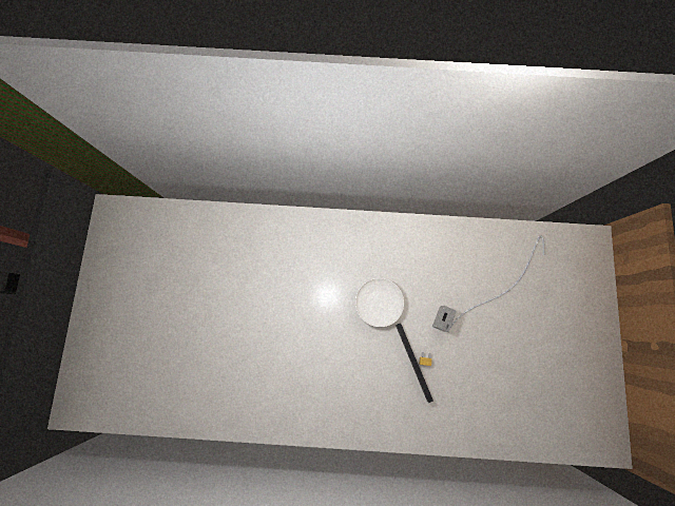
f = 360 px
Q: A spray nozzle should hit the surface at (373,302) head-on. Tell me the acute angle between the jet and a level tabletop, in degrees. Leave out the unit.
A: 90
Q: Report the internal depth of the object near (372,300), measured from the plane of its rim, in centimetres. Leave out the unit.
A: 3.6
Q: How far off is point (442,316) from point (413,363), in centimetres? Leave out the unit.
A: 16.8
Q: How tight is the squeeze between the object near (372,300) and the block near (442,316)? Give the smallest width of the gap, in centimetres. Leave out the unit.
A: 11.0
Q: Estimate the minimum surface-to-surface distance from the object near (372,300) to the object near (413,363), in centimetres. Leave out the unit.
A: 1.4
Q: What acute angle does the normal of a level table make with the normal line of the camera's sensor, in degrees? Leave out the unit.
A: 11
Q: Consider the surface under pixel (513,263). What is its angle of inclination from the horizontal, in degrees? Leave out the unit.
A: 0
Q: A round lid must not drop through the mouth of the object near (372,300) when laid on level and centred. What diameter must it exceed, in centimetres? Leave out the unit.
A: 15.0
